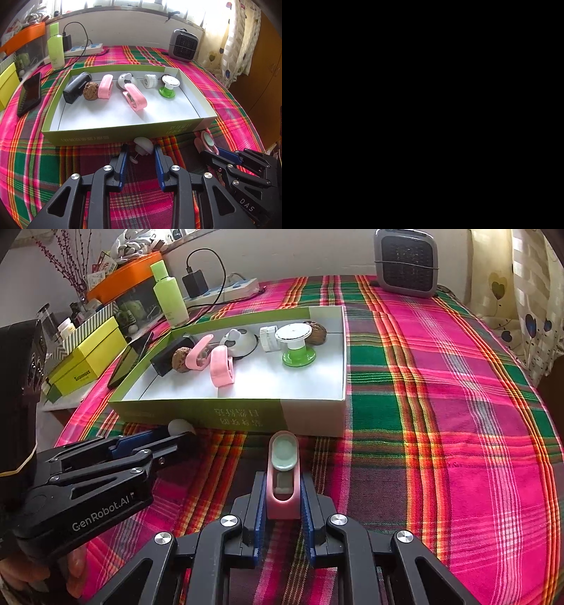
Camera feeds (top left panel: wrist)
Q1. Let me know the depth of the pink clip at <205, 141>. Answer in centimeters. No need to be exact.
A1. approx. 13 cm

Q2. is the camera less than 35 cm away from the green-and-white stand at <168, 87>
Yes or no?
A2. yes

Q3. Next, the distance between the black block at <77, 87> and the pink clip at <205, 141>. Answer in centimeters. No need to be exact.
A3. approx. 21 cm

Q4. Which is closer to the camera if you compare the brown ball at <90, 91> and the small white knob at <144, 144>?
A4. the small white knob

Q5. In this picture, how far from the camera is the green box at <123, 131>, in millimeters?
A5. approx. 110 mm

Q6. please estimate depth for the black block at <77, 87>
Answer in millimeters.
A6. approx. 152 mm

